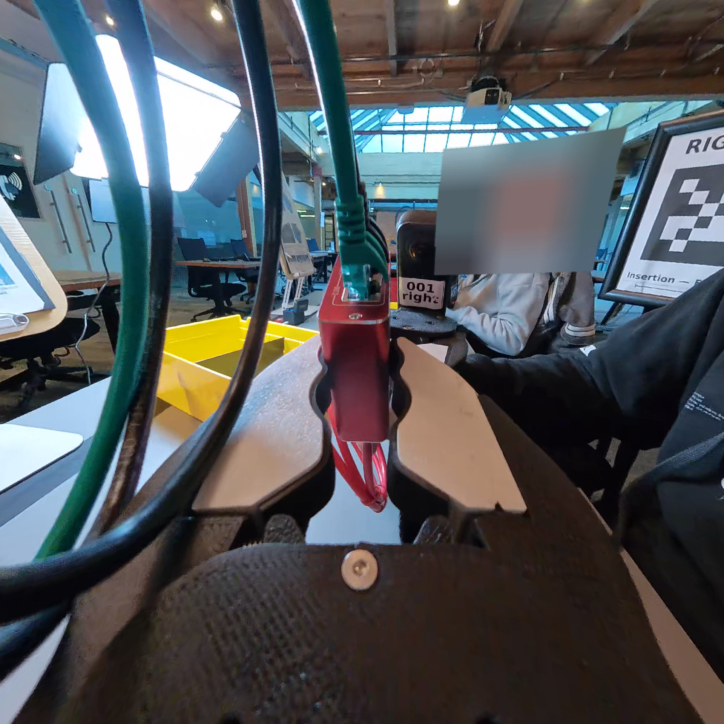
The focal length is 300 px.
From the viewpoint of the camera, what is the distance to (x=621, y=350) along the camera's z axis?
1.159ft

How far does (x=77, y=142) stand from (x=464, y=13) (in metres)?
4.81

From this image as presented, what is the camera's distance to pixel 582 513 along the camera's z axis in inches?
2.45

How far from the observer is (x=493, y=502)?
2.53 inches

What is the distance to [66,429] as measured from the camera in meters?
0.42

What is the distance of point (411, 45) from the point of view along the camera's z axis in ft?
12.76

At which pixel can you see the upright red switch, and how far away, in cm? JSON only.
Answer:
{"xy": [358, 376], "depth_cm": 11.0}

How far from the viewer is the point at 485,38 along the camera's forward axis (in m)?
3.71

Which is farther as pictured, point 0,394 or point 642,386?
point 0,394

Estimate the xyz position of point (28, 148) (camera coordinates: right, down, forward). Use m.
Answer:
(-4.100, -2.628, 3.730)

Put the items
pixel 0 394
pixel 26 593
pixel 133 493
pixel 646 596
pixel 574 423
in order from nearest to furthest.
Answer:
pixel 26 593
pixel 133 493
pixel 646 596
pixel 574 423
pixel 0 394

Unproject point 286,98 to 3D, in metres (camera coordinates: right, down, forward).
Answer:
(-1.112, -3.855, 4.445)

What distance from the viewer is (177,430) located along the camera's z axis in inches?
16.74

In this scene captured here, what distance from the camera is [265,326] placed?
80 mm

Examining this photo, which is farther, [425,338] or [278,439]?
[425,338]

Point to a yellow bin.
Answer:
(219,352)

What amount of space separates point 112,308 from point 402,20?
14.464 ft

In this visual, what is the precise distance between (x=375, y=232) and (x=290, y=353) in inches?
2.04

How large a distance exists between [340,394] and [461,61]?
563.6 centimetres
